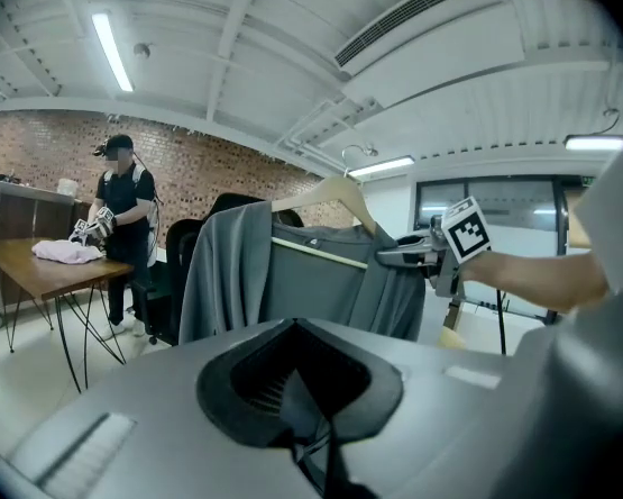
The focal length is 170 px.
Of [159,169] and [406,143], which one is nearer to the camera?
[159,169]

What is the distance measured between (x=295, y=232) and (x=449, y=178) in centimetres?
378.8

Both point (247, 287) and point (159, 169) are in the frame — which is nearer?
point (247, 287)

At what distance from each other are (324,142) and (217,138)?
67.58 inches

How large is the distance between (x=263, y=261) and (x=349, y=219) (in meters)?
3.87

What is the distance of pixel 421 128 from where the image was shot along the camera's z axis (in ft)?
6.19

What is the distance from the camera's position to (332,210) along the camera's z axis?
3595 mm

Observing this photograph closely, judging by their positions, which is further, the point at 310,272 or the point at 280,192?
the point at 280,192

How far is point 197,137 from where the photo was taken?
1.90 metres

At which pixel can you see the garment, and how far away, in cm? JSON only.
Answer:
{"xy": [303, 286], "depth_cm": 28.5}

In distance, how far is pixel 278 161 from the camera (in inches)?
107.47

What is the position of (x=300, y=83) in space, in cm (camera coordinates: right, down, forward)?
(-9.1, -195.0, 149.0)

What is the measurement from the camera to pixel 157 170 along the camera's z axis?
5.484 ft

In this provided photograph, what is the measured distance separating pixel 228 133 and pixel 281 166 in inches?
41.46

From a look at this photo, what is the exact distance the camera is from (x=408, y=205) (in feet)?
10.17

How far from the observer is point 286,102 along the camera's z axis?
1835 mm

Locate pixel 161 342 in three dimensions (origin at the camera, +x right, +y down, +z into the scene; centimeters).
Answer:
(-121.2, 79.3, 100.4)

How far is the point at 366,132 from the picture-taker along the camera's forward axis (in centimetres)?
225.5
